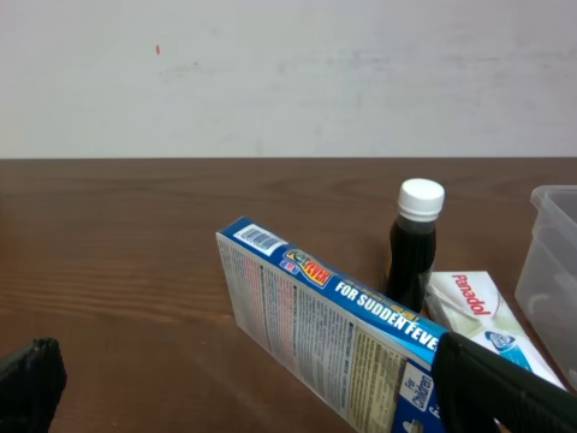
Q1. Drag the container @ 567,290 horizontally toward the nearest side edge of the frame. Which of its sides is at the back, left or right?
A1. left

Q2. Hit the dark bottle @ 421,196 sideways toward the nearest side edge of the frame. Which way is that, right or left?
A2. right

